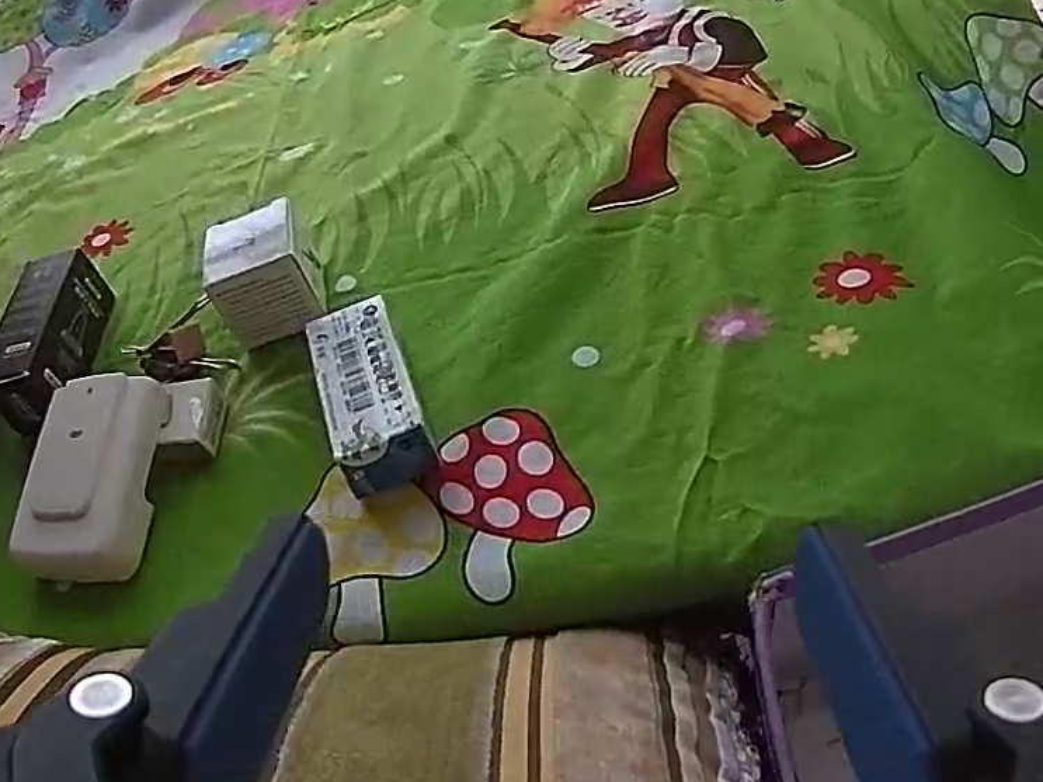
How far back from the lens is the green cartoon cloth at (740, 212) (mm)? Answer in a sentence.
Measured from the camera, the green cartoon cloth at (740, 212) is 357 millimetres away.
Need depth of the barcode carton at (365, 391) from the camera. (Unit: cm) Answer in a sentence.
Seen from the camera, the barcode carton at (365, 391) lies at a depth of 29.6 centimetres.
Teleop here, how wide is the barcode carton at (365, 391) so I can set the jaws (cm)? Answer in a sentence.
The physical width of the barcode carton at (365, 391) comes out to 3.3 centimetres.
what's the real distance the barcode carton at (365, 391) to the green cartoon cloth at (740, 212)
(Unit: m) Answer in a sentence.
Between the barcode carton at (365, 391) and the green cartoon cloth at (740, 212), the distance is 0.170 metres.
